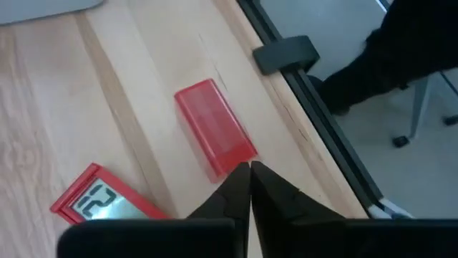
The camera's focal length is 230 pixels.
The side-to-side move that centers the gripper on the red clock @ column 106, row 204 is 9 cm left.
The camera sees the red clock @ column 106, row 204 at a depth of 14 cm.
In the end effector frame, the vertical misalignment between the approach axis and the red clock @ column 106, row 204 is 4 cm down.
